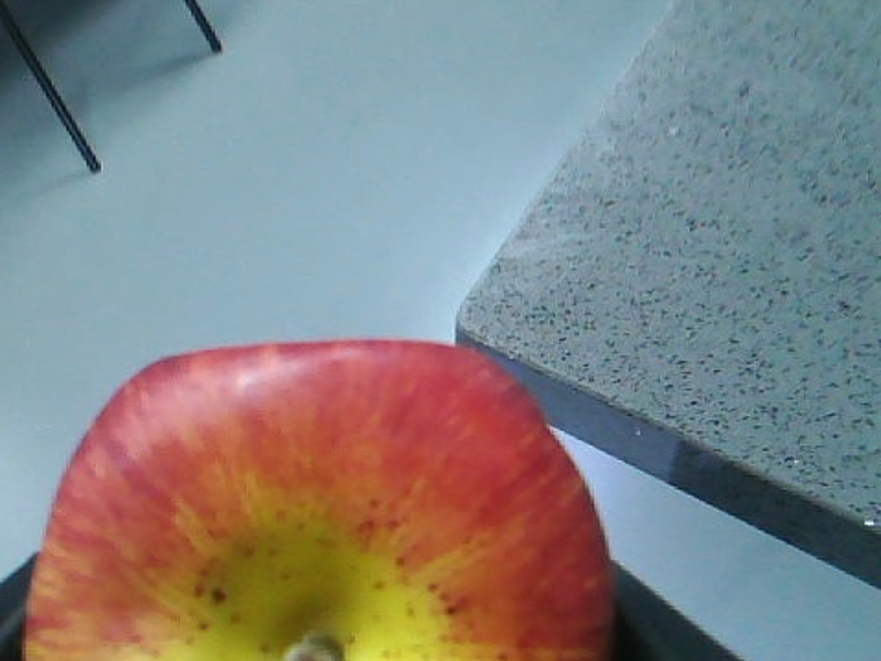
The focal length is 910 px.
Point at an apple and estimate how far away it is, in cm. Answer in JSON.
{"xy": [320, 621], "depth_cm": 9.5}
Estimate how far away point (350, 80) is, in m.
1.654
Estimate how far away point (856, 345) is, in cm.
34.9
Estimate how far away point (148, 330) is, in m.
1.426
